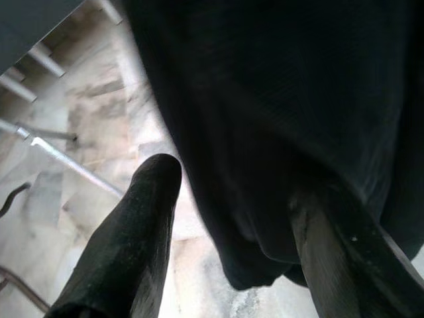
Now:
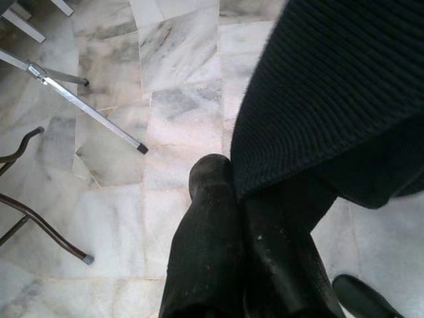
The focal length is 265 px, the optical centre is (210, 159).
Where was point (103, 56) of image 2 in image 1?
[91, 112]
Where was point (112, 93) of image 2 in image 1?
[99, 147]
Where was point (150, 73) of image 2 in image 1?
[137, 127]
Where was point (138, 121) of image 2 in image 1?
[124, 173]
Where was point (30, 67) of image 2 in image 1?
[19, 129]
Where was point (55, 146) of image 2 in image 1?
[42, 202]
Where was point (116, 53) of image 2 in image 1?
[104, 109]
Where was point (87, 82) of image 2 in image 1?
[75, 137]
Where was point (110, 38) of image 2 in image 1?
[99, 96]
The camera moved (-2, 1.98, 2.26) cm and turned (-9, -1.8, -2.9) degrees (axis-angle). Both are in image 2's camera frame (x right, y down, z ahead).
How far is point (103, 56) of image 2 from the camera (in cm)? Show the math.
Match in image 1: (91, 112)
Lens distortion: small
With the camera's turn undone = (91, 112) rotated by (9, 1.8, 2.9) degrees = (100, 62)
Parallax in y = 62 - 56 = 6 px, too small to triangulate
Depth by eye ≈ 106.0 cm
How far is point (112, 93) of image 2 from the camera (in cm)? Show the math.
Match in image 1: (99, 147)
Lens distortion: small
With the camera's turn undone = (99, 147) rotated by (9, 1.8, 2.9) degrees = (108, 100)
Parallax in y = 100 - 93 = 7 px, too small to triangulate
Depth by eye ≈ 98.3 cm
